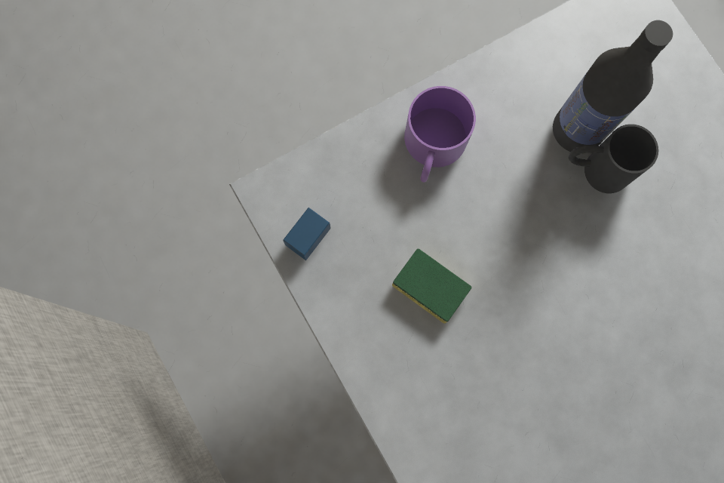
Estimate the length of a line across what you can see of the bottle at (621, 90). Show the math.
Actual size ≈ 7.3 cm
Opposite edges: (593, 64), (637, 106)
Apparent size = √((637 - 593)² + (106 - 64)²) = 61 px
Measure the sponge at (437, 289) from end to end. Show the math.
Actual size ≈ 9.0 cm
Opposite edges: (404, 266), (459, 305)
Apparent size = √((459 - 404)² + (305 - 266)²) = 67 px
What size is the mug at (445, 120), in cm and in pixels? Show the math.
Actual size ≈ 10.8 cm
Opposite edges: (407, 148), (471, 103)
Apparent size = √((471 - 407)² + (148 - 103)²) = 78 px
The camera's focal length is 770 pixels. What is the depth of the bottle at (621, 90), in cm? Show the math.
Depth = focal length × actual size / apparent size = 770 × 7.3 / 61 = 92.1 cm
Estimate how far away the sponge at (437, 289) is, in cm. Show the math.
Depth = focal length × actual size / apparent size = 770 × 9.0 / 67 = 103.4 cm
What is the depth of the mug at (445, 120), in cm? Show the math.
Depth = focal length × actual size / apparent size = 770 × 10.8 / 78 = 106.6 cm
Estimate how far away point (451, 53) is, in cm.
189.3
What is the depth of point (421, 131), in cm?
111.3
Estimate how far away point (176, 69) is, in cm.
187.6
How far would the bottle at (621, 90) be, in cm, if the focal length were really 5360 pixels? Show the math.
Depth = focal length × actual size / apparent size = 5360 × 7.3 / 61 = 641.4 cm
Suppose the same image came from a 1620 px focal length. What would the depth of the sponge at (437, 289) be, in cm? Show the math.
Depth = focal length × actual size / apparent size = 1620 × 9.0 / 67 = 217.6 cm
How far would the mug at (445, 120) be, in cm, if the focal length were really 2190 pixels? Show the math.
Depth = focal length × actual size / apparent size = 2190 × 10.8 / 78 = 303.2 cm
